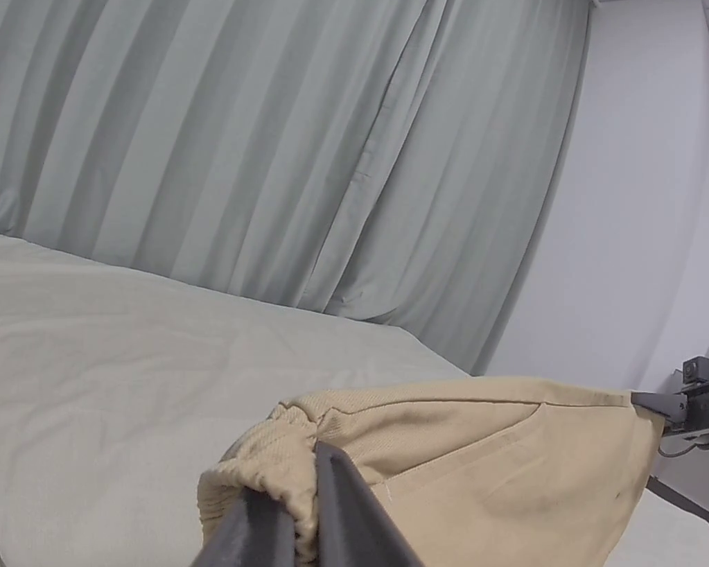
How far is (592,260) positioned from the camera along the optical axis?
1862mm

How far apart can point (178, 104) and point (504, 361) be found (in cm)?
210.8

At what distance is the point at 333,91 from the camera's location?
115.1 cm

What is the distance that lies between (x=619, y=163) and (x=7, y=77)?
2714mm

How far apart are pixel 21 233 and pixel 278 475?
1.136 meters

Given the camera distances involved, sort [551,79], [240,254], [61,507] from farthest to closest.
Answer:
[551,79] > [240,254] > [61,507]

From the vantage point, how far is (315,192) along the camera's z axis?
126.3cm

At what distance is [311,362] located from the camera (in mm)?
885

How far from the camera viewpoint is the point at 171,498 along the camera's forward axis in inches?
12.63

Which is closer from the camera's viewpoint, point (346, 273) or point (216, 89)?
point (216, 89)

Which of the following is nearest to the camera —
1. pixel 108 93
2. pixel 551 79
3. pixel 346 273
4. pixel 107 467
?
pixel 107 467

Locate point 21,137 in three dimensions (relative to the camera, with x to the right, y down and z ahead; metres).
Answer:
(-0.879, -0.388, 0.657)

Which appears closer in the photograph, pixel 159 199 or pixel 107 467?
pixel 107 467

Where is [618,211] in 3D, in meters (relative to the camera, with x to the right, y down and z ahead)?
(1.499, -0.376, 1.788)

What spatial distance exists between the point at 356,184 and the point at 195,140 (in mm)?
594

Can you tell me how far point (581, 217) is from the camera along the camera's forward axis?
75.66 inches

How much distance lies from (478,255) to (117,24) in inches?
71.40

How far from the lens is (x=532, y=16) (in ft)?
5.099

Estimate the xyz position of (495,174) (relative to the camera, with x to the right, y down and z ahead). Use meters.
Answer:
(0.734, -0.545, 1.756)

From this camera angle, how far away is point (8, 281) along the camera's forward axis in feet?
1.676

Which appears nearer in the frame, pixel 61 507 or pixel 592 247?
pixel 61 507

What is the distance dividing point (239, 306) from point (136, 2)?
959mm

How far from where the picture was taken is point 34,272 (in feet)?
1.983
